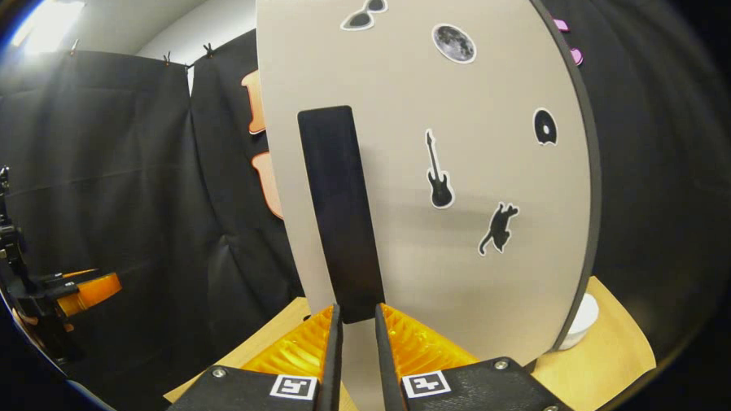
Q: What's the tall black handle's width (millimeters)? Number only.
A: 26
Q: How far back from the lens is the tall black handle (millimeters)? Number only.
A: 128
